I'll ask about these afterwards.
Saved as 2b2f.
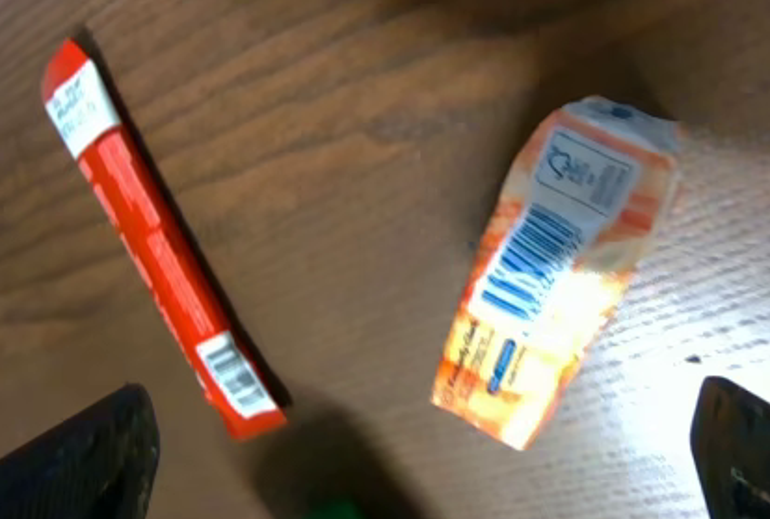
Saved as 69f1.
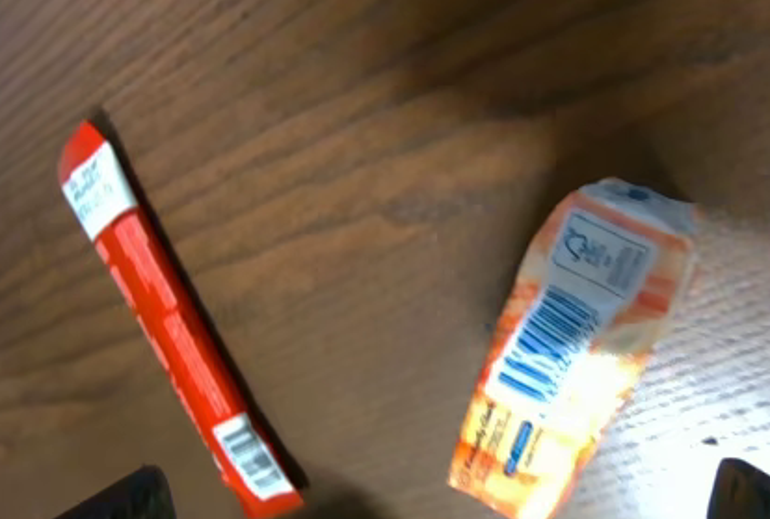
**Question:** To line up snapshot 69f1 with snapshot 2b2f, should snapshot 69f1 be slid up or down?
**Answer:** Up.

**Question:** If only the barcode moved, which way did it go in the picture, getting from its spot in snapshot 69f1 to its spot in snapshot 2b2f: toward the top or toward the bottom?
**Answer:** Toward the top.

